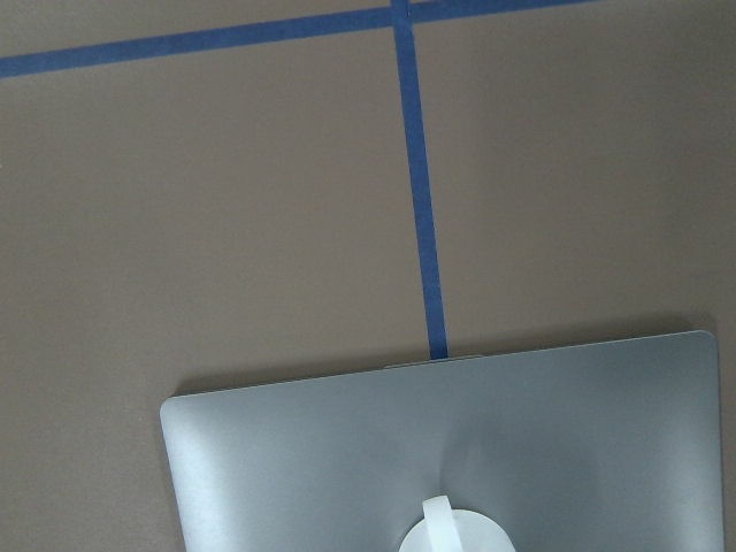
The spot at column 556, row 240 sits 29.3 cm from the camera.
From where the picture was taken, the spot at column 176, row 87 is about 28.2 cm away.
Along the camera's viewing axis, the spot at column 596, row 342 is 29.9 cm out.
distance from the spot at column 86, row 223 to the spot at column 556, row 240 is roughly 25.7 cm
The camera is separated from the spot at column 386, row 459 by 29.9 cm.
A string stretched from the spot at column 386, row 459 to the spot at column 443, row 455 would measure 3.2 cm.
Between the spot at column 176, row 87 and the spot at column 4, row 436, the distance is 22.4 cm.
